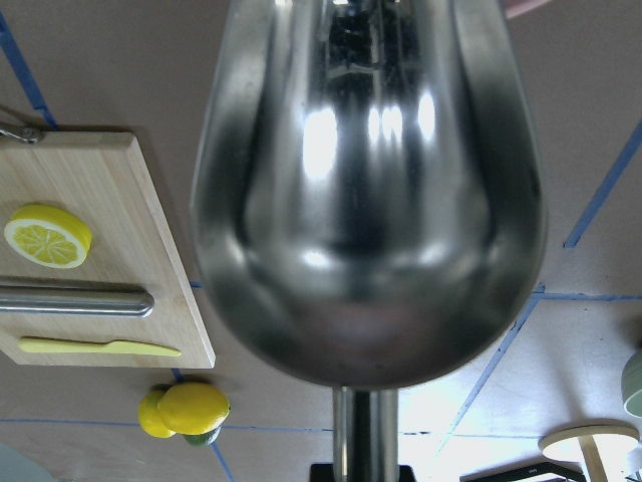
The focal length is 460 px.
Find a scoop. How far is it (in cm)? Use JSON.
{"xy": [368, 223], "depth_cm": 9.8}
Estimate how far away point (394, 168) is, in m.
0.100
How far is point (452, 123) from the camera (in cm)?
10.5
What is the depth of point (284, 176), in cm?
10.2
